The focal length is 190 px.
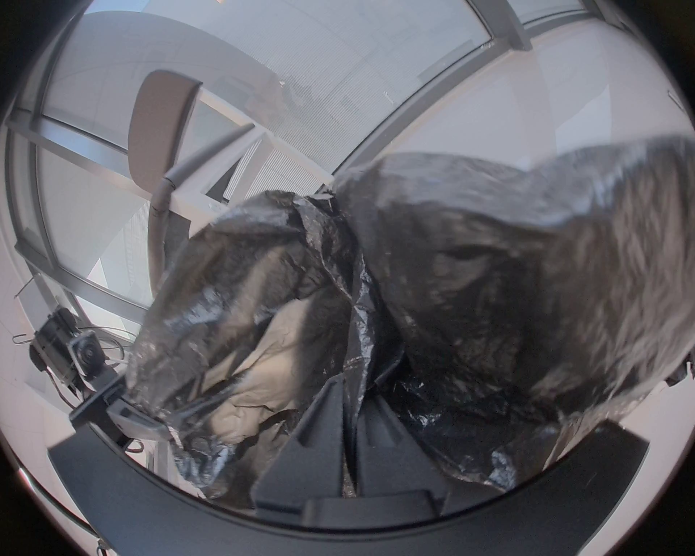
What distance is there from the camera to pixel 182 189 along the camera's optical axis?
0.16 m

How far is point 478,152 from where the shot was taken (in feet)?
1.10

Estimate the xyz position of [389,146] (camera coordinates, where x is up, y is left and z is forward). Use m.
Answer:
(0.531, -0.176, 0.656)

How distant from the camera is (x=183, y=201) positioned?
157 millimetres

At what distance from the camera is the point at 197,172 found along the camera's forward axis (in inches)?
7.17

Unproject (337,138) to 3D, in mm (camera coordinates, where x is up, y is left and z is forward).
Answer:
(587, 35, 684)

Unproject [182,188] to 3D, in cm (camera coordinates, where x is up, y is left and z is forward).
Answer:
(10.2, 18.7, 15.9)

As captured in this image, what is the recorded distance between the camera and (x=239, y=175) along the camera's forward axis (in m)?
0.47

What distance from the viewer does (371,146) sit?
66.3cm

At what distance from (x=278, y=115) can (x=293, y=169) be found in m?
0.24

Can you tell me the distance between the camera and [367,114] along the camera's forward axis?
615 millimetres

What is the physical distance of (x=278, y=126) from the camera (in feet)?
1.96

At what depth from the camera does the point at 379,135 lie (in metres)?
0.63
